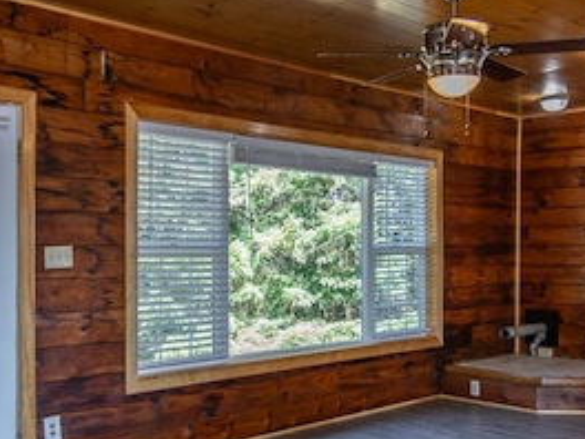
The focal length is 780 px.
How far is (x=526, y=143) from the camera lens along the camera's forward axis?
7.38m

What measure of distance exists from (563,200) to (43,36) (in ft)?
16.1

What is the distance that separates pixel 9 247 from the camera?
150 inches

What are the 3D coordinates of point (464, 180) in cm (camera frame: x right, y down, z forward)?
(147, -33, 685)

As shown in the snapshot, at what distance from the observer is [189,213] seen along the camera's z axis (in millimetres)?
4739

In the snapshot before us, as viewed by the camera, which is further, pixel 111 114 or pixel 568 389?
pixel 568 389

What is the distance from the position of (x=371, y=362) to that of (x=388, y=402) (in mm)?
398

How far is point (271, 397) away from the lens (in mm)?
5166

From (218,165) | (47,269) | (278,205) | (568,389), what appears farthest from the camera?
(278,205)

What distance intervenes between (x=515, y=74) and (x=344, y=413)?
111 inches

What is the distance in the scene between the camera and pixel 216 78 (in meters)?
4.89

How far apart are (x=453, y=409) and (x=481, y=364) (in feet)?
2.09

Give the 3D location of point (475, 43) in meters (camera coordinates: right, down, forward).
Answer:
(0.82, -0.80, 3.62)

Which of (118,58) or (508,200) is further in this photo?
(508,200)

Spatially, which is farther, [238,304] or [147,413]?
[238,304]

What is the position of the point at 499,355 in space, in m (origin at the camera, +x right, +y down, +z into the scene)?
(1.84, 1.22, 7.04)

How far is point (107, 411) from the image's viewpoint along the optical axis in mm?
4229

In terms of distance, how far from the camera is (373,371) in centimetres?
593

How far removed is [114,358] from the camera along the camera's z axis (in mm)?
4260

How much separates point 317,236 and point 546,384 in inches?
90.6

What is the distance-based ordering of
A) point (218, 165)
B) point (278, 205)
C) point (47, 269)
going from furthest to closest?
1. point (278, 205)
2. point (218, 165)
3. point (47, 269)

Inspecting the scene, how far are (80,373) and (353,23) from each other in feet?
7.98

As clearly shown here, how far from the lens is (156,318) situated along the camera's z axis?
454 cm
